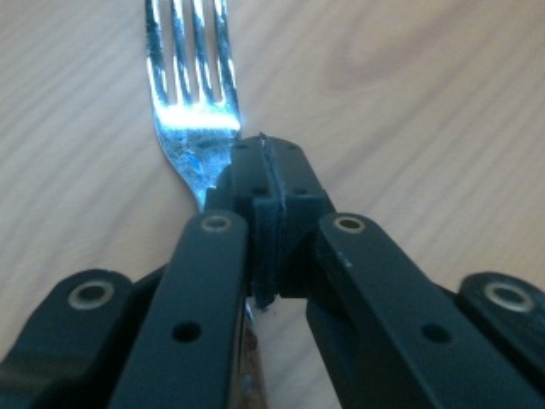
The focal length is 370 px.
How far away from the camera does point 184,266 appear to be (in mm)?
64

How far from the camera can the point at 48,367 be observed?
1.82 inches

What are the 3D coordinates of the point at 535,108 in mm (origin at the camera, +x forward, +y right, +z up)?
(140, 93, 34)

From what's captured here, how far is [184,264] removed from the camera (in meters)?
0.064

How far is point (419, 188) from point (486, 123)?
1.37 inches

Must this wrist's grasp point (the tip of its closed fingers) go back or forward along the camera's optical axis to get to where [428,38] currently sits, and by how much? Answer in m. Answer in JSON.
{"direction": "forward", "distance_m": 0.019}

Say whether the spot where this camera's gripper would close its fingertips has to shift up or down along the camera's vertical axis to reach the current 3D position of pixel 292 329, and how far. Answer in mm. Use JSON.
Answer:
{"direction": "down", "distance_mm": 42}

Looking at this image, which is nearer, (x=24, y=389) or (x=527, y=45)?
(x=24, y=389)

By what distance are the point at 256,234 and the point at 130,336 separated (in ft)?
0.112

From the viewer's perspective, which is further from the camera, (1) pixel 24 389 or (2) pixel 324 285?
(2) pixel 324 285

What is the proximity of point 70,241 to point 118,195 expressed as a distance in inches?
0.68

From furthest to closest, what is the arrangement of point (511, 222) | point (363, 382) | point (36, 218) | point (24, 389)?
point (511, 222)
point (36, 218)
point (363, 382)
point (24, 389)

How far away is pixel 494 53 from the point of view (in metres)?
0.135

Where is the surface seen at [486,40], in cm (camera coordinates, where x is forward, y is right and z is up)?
(13.4, 7.3, 5.6)

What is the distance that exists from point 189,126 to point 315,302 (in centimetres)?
5.7

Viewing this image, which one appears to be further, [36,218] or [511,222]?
[511,222]

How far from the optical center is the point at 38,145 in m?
0.091

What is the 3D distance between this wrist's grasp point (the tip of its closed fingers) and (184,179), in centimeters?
2.0

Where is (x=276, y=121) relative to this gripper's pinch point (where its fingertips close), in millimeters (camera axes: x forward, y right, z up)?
(3, 7, 20)

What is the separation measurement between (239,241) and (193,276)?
13mm

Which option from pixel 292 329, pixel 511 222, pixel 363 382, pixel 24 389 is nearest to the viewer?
pixel 24 389

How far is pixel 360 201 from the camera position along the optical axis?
119 mm

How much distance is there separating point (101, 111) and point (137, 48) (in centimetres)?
2.0

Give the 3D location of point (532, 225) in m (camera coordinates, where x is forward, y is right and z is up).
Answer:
(0.139, 0.091, -0.008)

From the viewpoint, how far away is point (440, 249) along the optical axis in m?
0.127

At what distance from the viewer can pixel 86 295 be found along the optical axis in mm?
59

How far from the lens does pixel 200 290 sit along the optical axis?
5.9 centimetres
